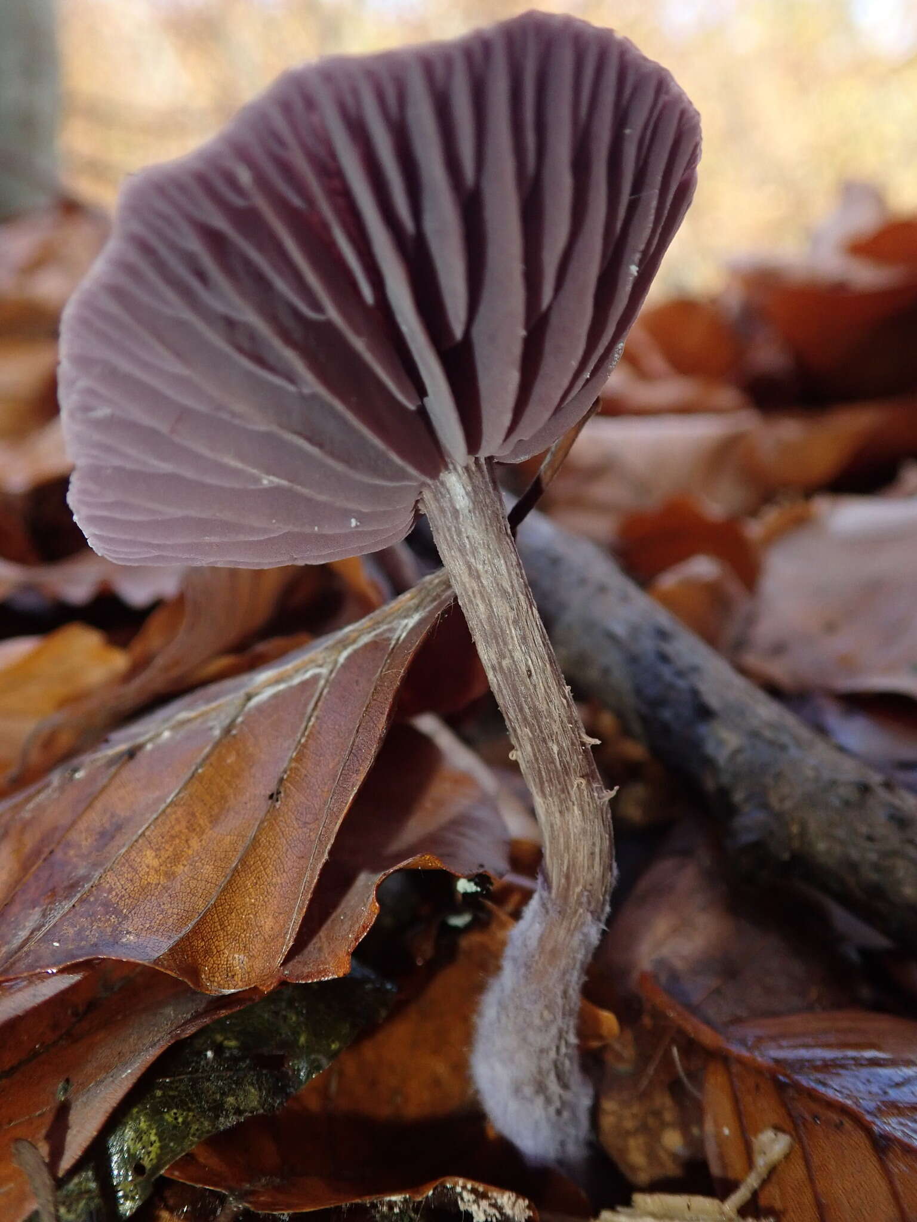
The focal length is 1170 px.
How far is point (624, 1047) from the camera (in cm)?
9.3
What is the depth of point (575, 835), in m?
0.081
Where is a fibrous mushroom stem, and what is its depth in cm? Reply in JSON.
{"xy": [565, 815], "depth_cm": 8.1}
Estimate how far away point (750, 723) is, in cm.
10.1
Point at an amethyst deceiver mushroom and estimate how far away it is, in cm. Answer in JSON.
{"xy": [402, 390], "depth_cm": 6.8}
